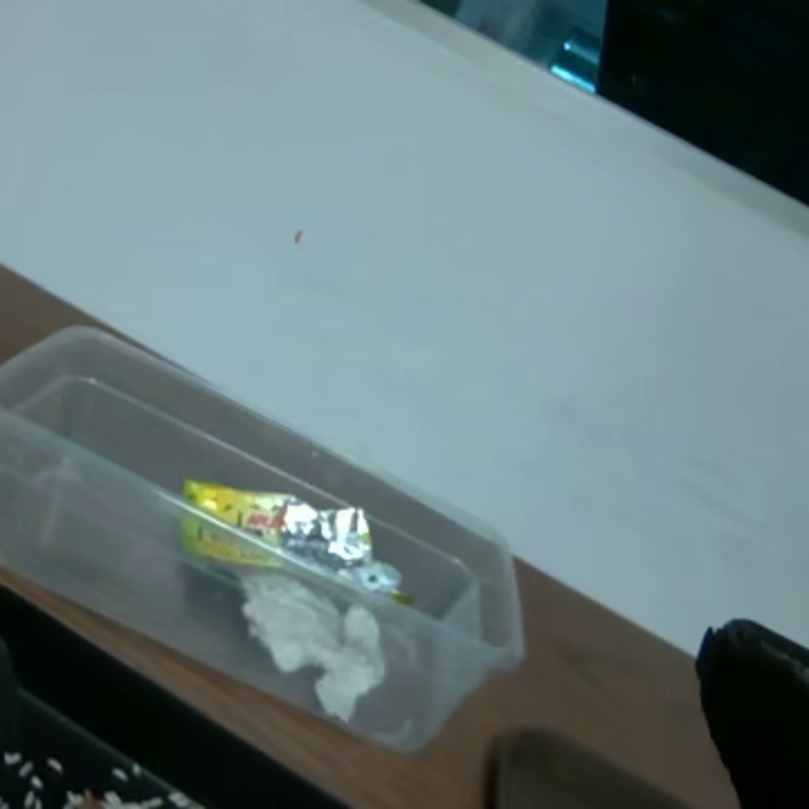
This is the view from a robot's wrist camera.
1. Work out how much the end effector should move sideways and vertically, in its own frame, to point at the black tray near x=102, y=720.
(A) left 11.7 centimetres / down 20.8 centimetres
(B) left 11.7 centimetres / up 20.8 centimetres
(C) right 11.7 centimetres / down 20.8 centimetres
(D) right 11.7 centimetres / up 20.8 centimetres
(A) left 11.7 centimetres / down 20.8 centimetres
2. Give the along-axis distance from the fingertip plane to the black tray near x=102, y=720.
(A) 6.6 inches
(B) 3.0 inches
(A) 6.6 inches
